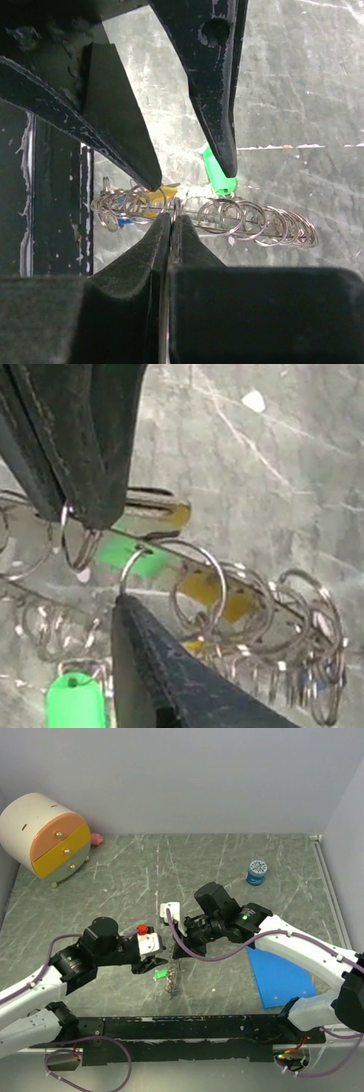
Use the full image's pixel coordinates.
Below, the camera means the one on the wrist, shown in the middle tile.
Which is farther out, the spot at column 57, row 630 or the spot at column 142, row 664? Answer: I think the spot at column 57, row 630.
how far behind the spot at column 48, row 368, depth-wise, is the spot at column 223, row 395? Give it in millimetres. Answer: Around 231 mm deeper.
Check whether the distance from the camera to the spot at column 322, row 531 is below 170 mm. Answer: no
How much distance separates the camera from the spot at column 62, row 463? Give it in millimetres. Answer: That's 121 mm.
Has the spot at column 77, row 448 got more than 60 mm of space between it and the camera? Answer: yes
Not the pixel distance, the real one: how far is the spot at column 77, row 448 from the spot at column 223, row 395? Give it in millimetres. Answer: They're about 222 mm apart.
